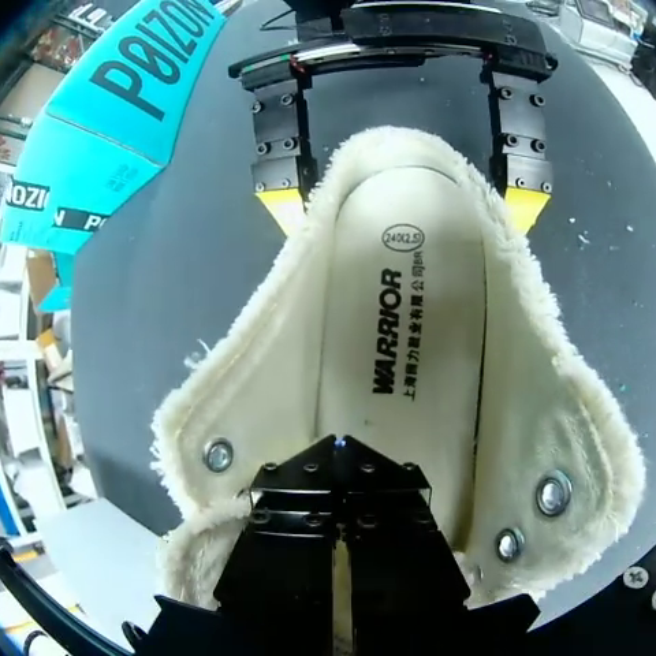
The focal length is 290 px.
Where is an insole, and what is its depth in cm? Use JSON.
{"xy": [405, 320], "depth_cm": 11.3}
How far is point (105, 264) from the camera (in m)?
0.243
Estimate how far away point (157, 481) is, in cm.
20.6
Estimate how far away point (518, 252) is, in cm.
6.9
